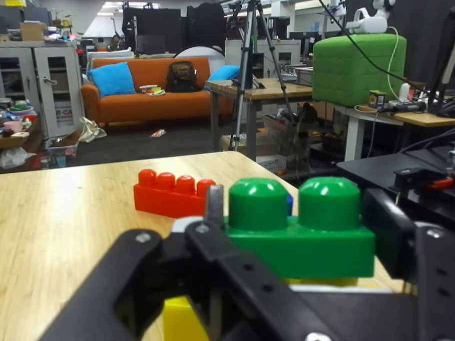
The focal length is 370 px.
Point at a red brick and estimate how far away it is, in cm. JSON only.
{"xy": [168, 199], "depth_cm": 52.3}
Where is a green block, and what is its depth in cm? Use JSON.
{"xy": [301, 254], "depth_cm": 14.6}
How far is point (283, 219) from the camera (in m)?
0.153
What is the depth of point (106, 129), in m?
4.801
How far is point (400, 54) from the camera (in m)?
2.014
